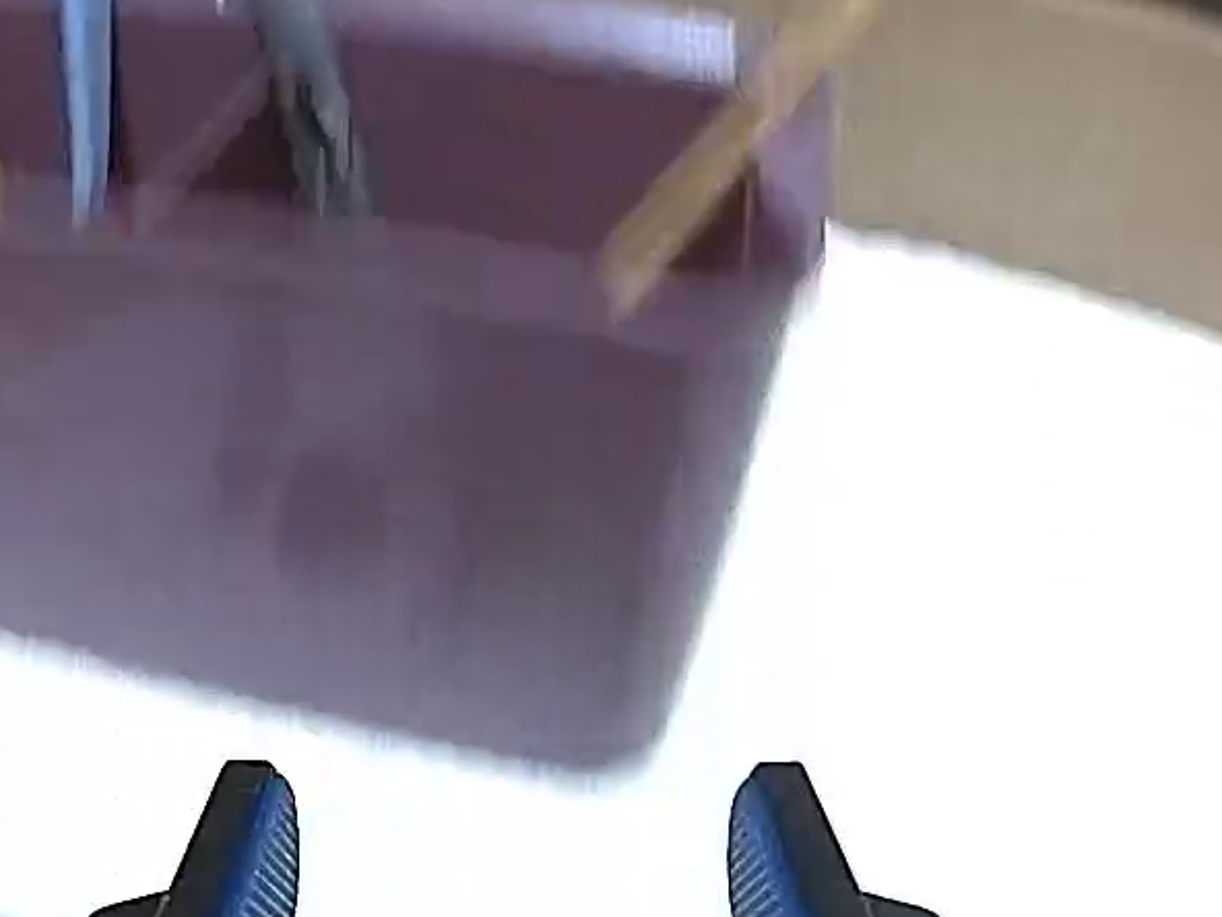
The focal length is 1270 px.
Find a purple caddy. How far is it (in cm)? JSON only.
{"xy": [273, 426], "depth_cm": 17.8}
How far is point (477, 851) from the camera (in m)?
0.211
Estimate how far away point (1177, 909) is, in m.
0.202
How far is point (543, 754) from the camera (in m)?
0.217
